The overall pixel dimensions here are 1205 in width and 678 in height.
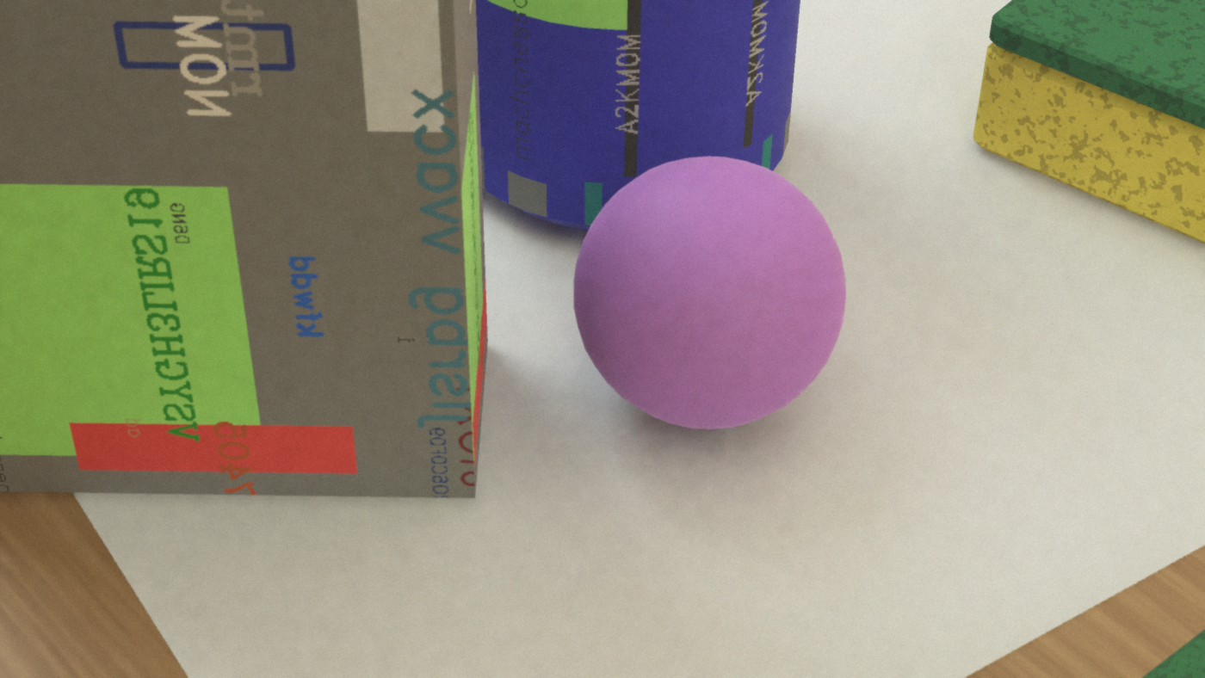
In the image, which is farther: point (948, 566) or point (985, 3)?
point (985, 3)

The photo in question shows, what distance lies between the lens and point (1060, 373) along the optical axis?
0.35 meters

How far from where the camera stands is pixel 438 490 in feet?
1.07

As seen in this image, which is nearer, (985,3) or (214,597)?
(214,597)

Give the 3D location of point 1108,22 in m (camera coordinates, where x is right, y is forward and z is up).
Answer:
(0.097, 0.383, 0.061)

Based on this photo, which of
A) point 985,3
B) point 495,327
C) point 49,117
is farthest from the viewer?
point 985,3

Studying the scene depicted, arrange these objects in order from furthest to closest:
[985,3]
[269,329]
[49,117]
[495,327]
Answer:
[985,3] > [495,327] > [269,329] > [49,117]

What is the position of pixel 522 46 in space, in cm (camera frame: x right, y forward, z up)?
(-1.4, 35.3, 5.2)

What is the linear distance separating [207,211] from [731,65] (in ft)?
0.36

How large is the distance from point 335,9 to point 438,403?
0.237 ft

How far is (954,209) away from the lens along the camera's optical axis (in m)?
0.39

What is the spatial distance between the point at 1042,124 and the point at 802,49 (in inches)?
2.52

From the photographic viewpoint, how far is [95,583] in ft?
1.03

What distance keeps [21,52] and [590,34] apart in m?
0.11

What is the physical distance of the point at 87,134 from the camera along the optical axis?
28.0 centimetres

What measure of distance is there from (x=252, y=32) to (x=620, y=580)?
0.10 metres

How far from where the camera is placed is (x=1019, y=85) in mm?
387

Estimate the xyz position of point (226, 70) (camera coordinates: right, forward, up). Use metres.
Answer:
(-0.051, 0.272, 0.037)

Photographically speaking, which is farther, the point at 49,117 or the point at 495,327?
the point at 495,327

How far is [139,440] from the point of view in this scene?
318mm

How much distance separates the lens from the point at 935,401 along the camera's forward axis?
346 millimetres

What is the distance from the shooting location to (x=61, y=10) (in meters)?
0.27

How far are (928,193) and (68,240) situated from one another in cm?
17.5
